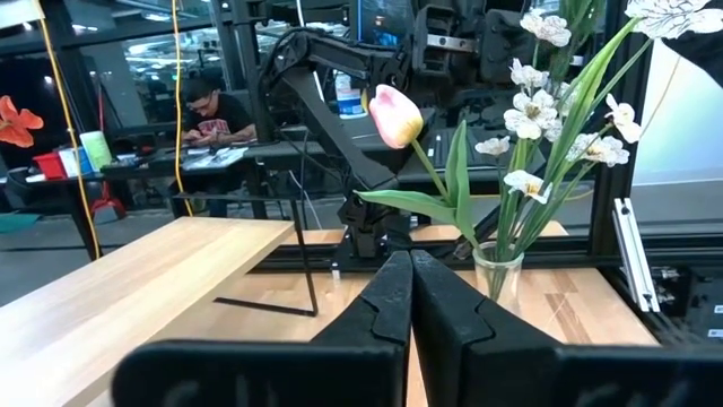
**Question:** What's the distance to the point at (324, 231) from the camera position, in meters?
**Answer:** ~0.783 m

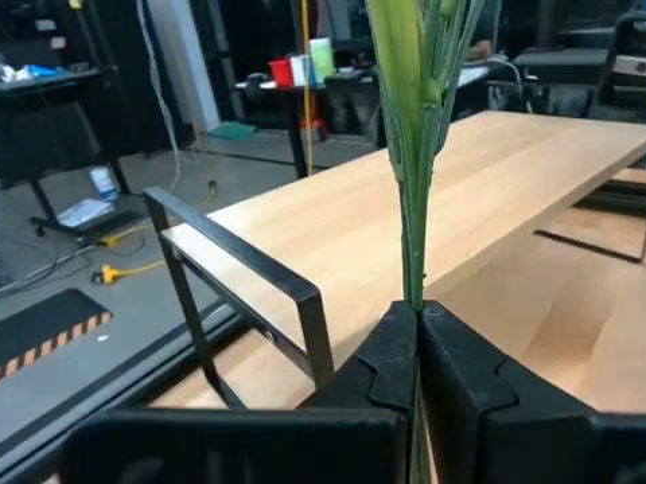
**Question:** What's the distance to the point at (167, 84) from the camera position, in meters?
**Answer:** ~4.383 m

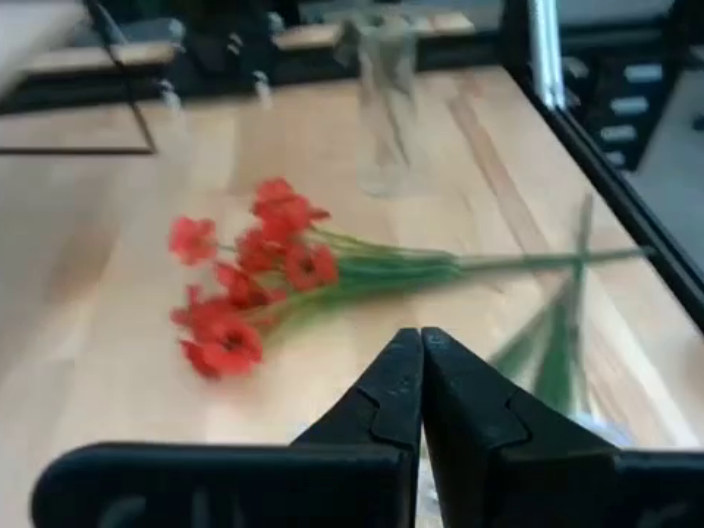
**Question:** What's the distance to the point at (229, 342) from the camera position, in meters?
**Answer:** ~0.289 m

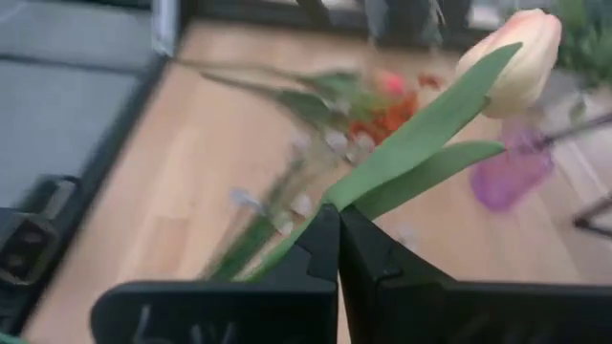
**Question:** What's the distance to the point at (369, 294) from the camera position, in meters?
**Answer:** ~0.066 m

